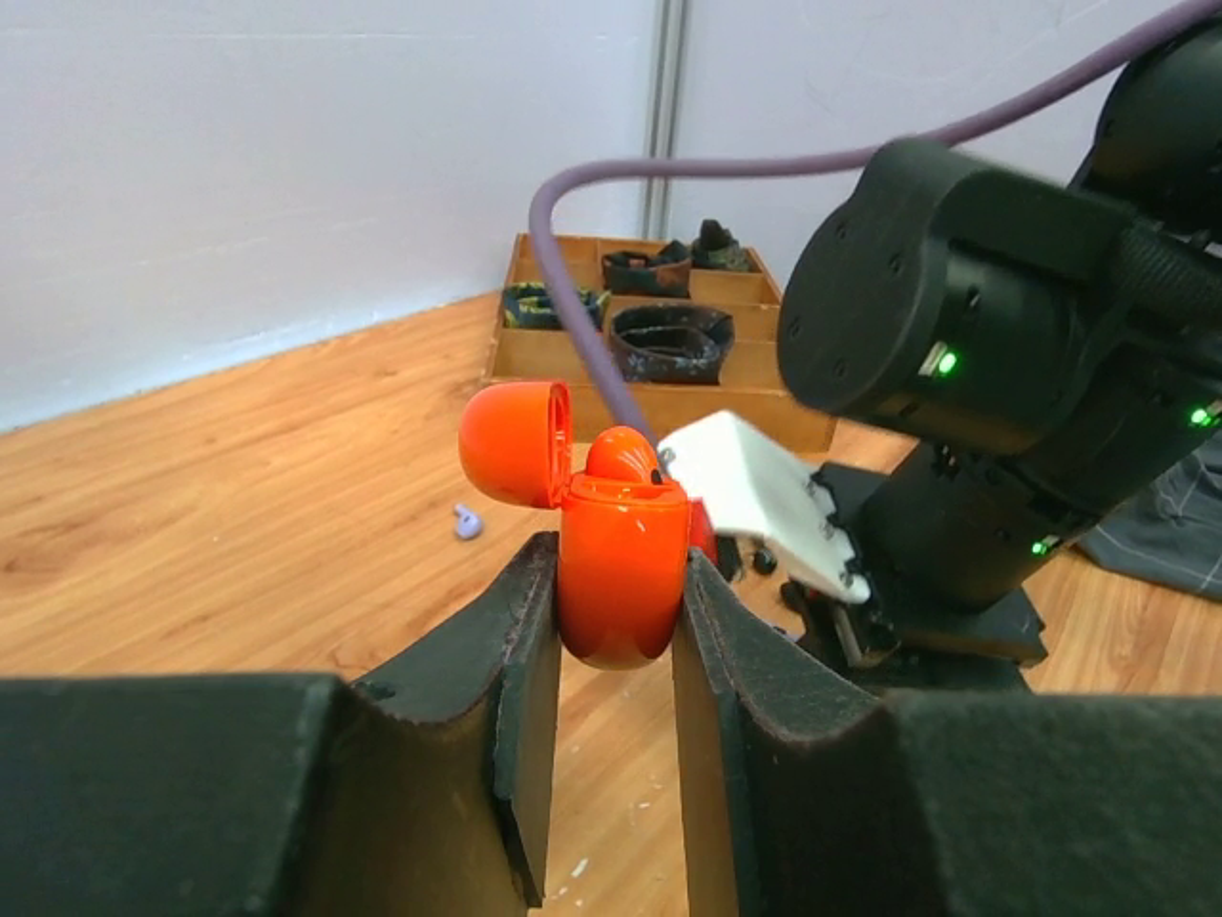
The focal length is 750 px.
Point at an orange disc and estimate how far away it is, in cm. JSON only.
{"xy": [516, 428], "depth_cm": 11.3}
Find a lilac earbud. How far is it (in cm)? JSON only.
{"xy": [468, 524], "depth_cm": 45.5}
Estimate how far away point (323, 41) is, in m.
0.592
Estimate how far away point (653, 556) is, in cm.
10.9
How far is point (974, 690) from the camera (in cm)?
26.2
